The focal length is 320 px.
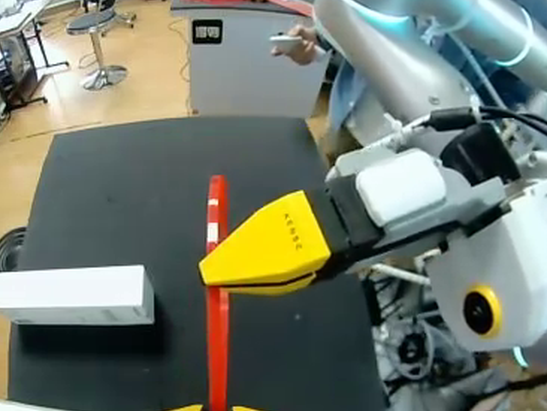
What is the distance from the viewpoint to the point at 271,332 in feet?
1.684

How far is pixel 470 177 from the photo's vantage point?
155mm

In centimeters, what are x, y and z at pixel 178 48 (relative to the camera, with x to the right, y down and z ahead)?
(-78.1, -147.6, 255.7)

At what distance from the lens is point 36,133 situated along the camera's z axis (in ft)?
5.684

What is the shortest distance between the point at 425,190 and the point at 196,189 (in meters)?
0.599

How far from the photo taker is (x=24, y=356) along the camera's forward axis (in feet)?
1.258

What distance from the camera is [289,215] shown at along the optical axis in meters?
0.113

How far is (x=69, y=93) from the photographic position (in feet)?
6.668

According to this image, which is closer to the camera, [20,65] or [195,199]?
[195,199]

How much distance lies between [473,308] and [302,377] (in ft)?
1.392

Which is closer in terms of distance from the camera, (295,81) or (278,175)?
(278,175)

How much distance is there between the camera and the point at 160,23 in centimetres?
292.7

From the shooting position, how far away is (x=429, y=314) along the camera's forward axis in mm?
1014

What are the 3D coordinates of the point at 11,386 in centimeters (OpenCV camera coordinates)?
(-45.8, 29.8, 34.3)

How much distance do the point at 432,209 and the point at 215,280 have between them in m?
0.086

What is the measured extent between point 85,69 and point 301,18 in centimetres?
190.2

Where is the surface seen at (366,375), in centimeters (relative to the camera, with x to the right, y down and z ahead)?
(18.1, 29.6, 49.8)

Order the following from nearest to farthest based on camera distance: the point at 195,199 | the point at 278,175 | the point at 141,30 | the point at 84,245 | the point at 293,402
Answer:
the point at 293,402 → the point at 84,245 → the point at 195,199 → the point at 278,175 → the point at 141,30

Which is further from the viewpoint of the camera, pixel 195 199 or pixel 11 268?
pixel 11 268

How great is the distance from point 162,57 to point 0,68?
4.457 ft

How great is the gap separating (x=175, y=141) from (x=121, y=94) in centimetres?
170.4

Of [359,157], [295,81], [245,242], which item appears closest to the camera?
[245,242]

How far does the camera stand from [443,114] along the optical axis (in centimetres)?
16.7
